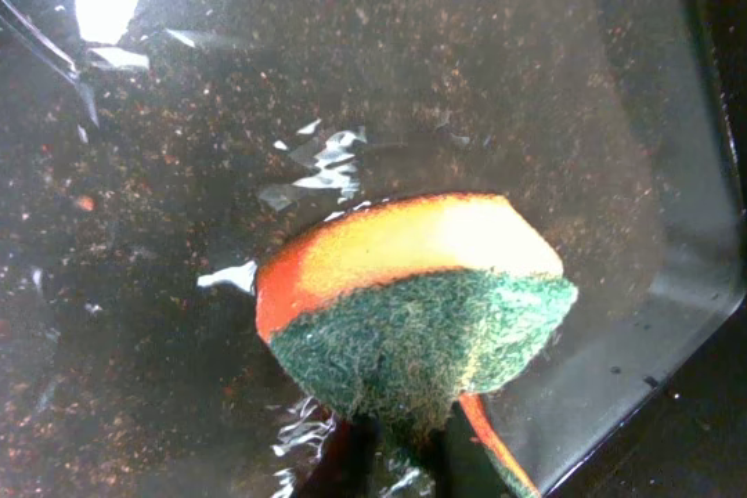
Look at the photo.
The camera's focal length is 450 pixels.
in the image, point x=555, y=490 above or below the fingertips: below
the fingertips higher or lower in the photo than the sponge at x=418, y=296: lower
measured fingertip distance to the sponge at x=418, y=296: 0.03 m
